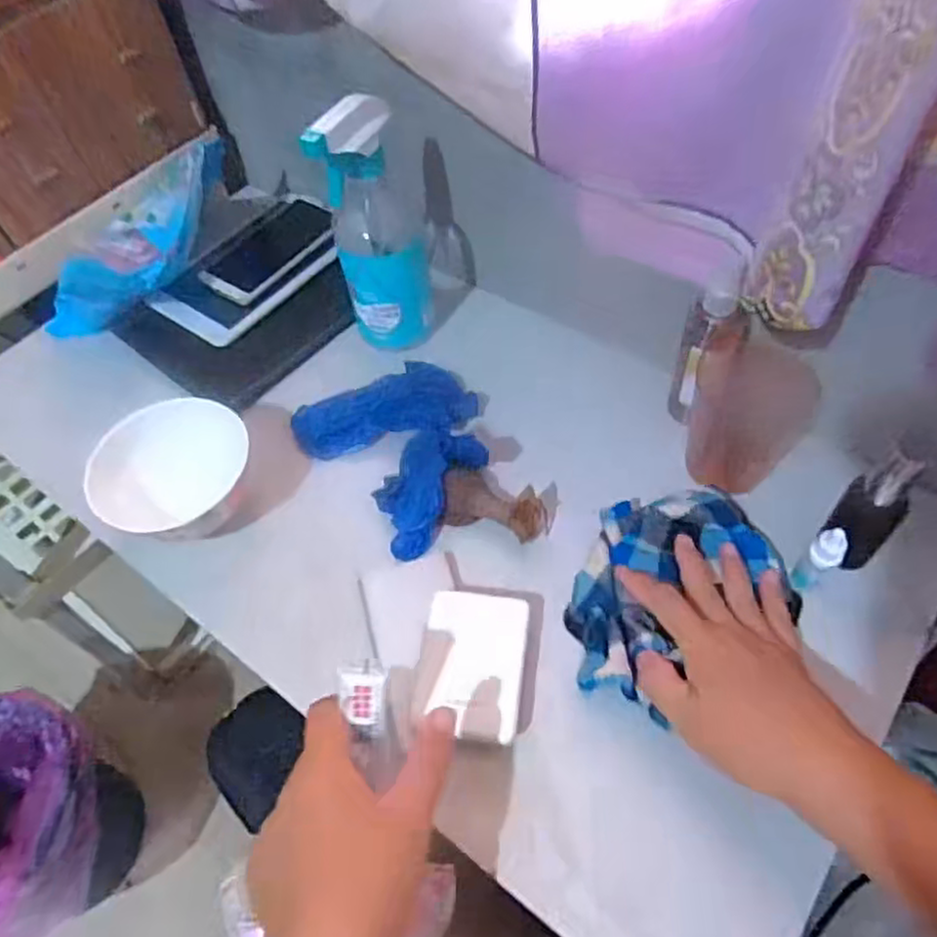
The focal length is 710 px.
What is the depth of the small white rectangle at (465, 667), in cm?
46.4
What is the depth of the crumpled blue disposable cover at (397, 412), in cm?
59.3
